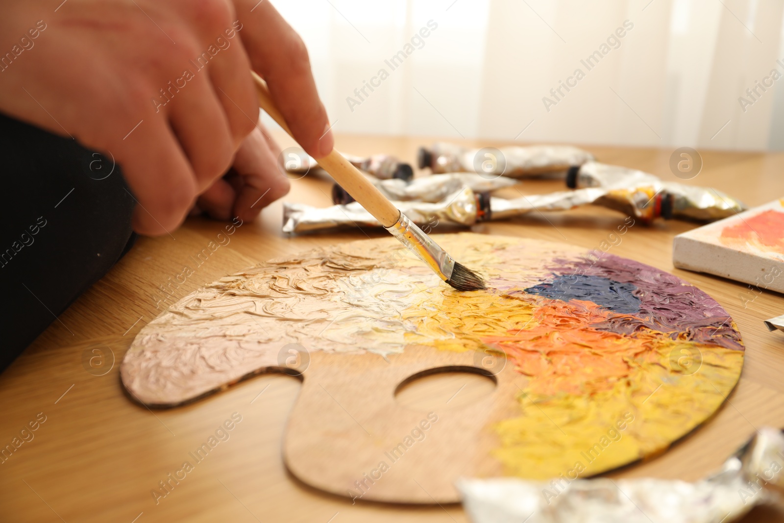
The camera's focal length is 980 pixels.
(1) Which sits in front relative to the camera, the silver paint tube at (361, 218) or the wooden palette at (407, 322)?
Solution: The wooden palette.
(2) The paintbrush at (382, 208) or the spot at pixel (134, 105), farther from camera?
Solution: The paintbrush at (382, 208).
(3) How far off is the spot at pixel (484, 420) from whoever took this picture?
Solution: 369 millimeters.
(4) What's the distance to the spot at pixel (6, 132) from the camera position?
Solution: 392 millimeters.
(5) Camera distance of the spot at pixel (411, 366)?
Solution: 405 millimeters.
